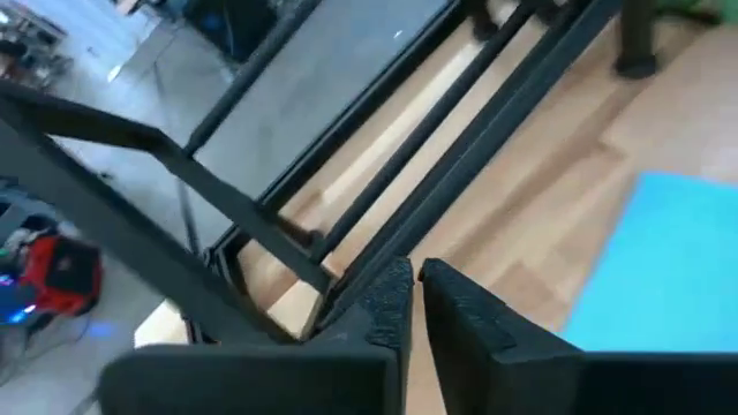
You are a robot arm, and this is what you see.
Q: The blue folder, left or right of the fingertips, and how much? Use a full sentence.
A: The sideways correction needed to align the end effector with the blue folder is 14.7 cm right.
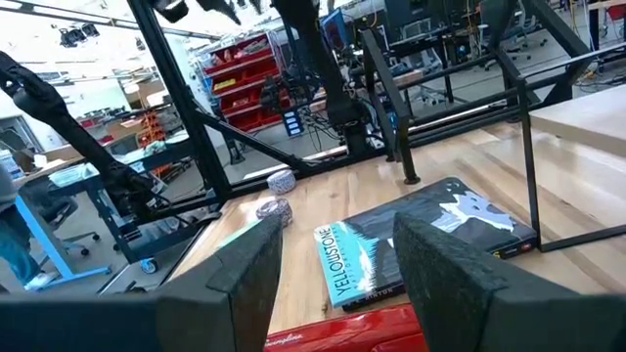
Q: The book at pixel (x=353, y=240), left or right of the fingertips, and how much? Use a full sentence.
A: The sideways correction needed to align the end effector with the book at pixel (x=353, y=240) is 4.1 cm right.
